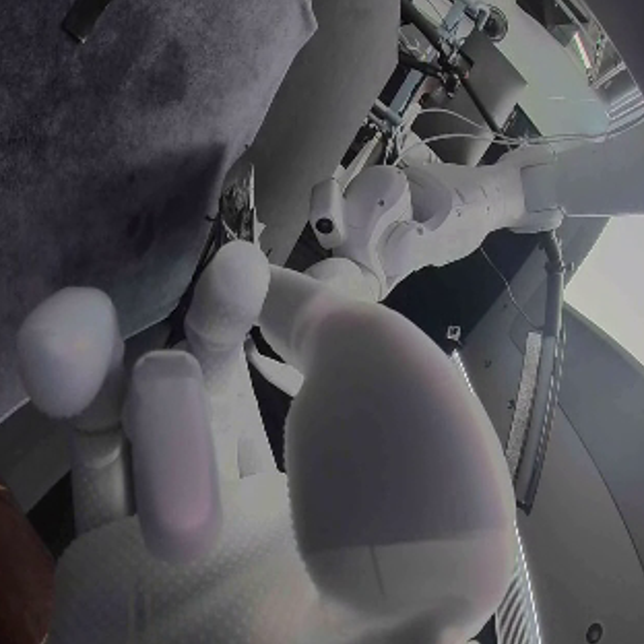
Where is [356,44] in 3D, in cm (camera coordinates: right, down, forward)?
(5.8, -31.5, 32.5)

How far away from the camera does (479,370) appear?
2522 mm

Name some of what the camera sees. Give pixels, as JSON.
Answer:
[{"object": "mat", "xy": [25, 159]}]

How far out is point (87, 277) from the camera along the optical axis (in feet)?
0.484

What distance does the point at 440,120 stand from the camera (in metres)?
1.211

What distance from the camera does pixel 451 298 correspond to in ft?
9.380

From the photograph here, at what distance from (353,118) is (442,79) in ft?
1.302

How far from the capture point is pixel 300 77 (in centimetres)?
26.7

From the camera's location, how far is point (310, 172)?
498mm

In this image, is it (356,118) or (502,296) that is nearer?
(356,118)

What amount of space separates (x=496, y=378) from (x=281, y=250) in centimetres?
243.7

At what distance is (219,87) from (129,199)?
9.4cm

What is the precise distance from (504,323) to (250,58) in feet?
9.774

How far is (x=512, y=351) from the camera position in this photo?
2258 mm

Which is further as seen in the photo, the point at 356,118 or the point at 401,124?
the point at 401,124

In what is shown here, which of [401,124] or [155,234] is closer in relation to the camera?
[155,234]

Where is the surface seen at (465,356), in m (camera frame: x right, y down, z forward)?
(1.548, 0.271, 2.792)

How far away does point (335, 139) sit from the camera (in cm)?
51.0
